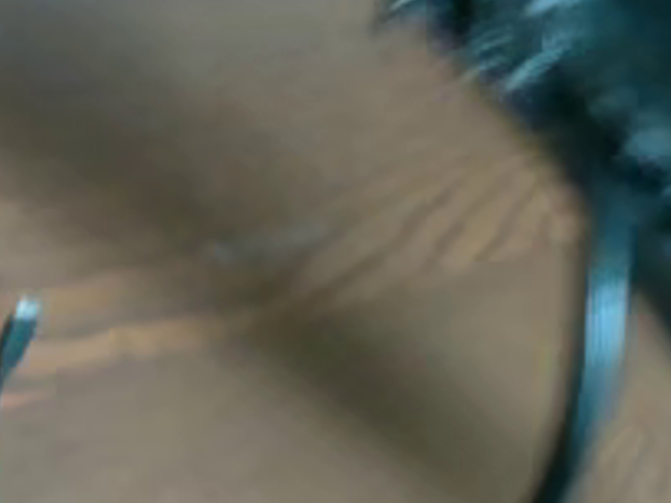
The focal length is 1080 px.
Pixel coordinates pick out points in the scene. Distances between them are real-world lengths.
What is the direct line distance between the spot at column 180, row 11 and the spot at column 193, row 117?
Answer: 0.064 meters
If I'm looking through this camera, how far away is the spot at column 454, row 203?
Answer: 0.666 meters
distance from camera to the spot at column 262, row 239?
Answer: 0.562 meters
What's the camera depth reading for the spot at column 312, row 276?
Answer: 0.571 meters
